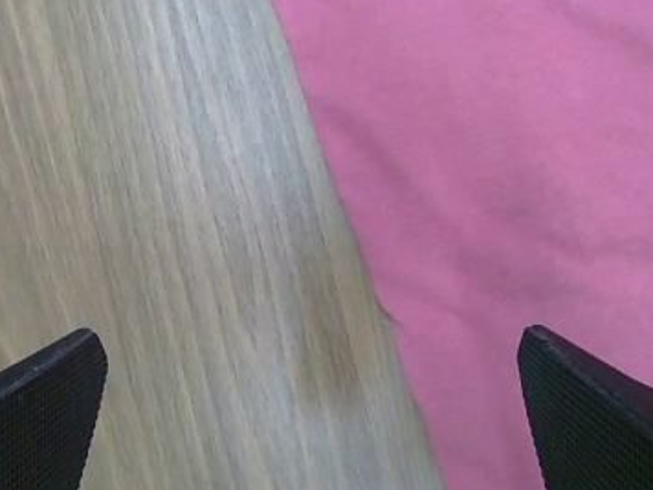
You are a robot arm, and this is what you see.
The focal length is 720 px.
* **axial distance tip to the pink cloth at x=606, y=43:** 10.8 cm
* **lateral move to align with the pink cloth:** Right: 9.0 cm
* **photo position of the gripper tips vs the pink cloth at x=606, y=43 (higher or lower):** Lower
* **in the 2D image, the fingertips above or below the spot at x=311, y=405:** Above
